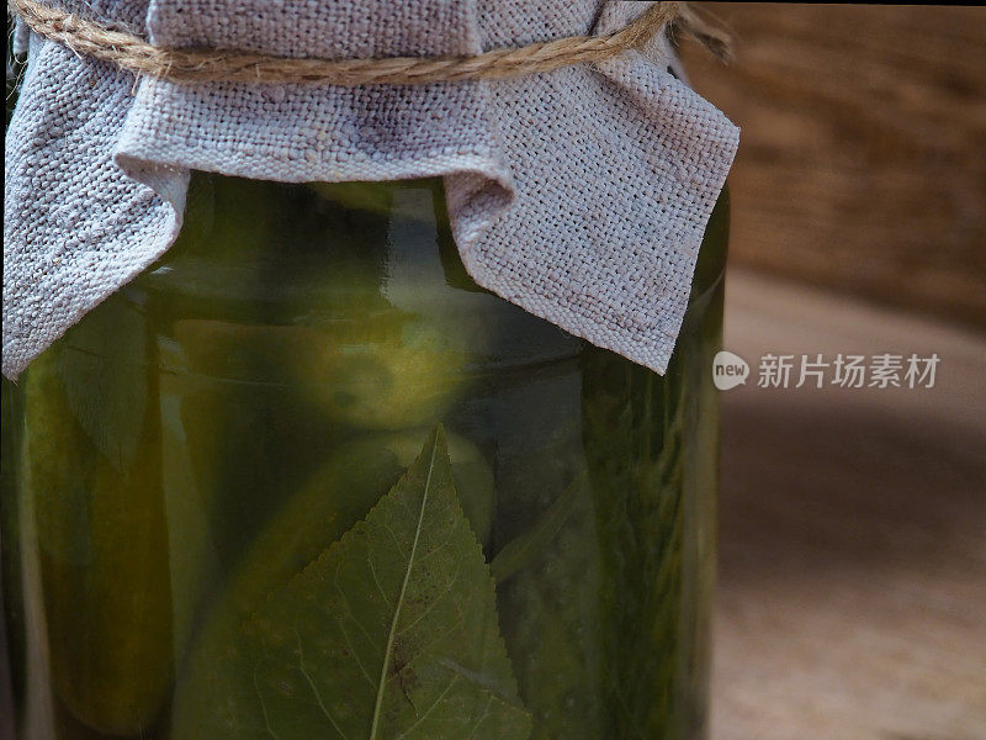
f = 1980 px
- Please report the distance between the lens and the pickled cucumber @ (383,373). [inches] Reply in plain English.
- The pickled cucumber @ (383,373) appears at a camera distance of 11.7 inches.
